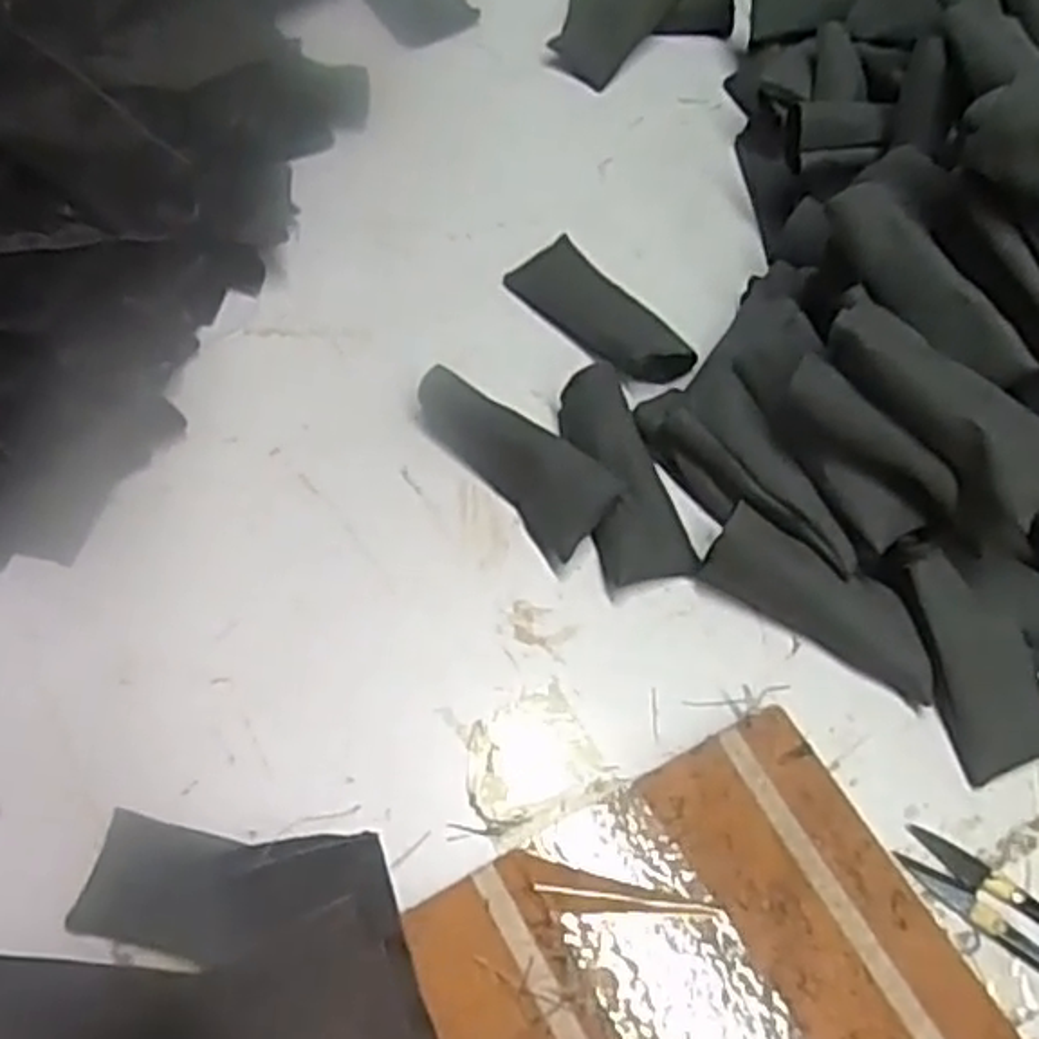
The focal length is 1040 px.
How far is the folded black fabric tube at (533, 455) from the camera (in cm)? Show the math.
Endpoints: (430, 369), (593, 531)
Physical size ~ 10.4 cm
Size in pixels = sqrt((593 - 430)**2 + (531 - 369)**2) = 230 px
Depth = focal length * physical size / size in pixels = 1040 * 10.4 / 230 = 47.0 cm
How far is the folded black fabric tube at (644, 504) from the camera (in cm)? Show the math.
Endpoints: (573, 376), (661, 580)
Physical size ~ 10.0 cm
Size in pixels = sqrt((661 - 573)**2 + (580 - 376)**2) = 222 px
Depth = focal length * physical size / size in pixels = 1040 * 10.0 / 222 = 46.8 cm
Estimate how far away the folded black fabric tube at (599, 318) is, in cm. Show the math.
Endpoints: (531, 257), (673, 382)
Physical size ~ 9.5 cm
Size in pixels = sqrt((673 - 531)**2 + (382 - 257)**2) = 189 px
Depth = focal length * physical size / size in pixels = 1040 * 9.5 / 189 = 52.3 cm
